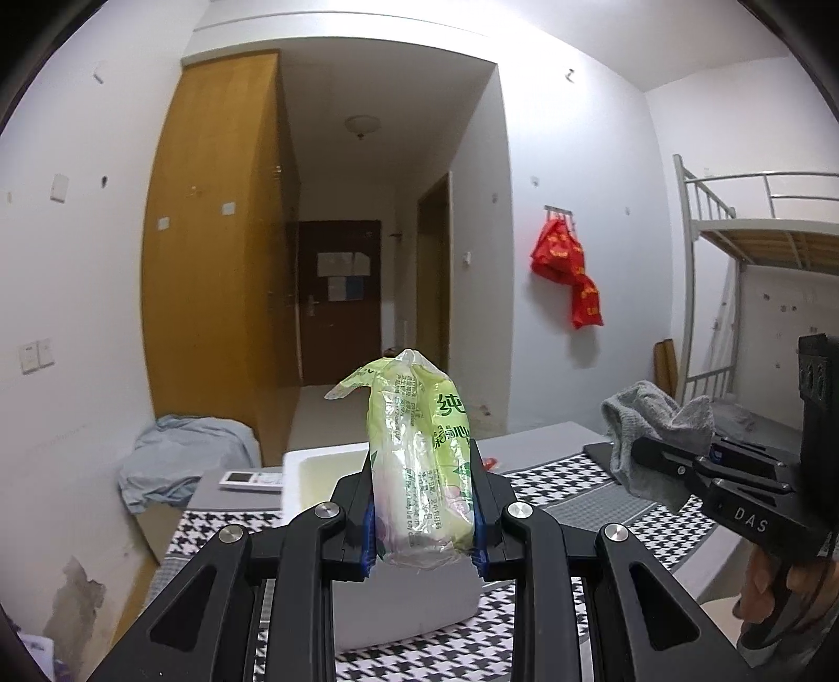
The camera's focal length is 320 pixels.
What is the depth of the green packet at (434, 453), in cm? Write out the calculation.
Real size ~ 3.1 cm
Edges: (372, 475), (469, 442)
Size in the image = sqrt((469 - 372)**2 + (475 - 442)**2) = 102 px
Depth = focal length * real size / size in the image = 320 * 3.1 / 102 = 9.7 cm
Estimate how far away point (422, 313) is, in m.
3.03
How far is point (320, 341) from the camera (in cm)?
386.1
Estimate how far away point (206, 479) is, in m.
0.52
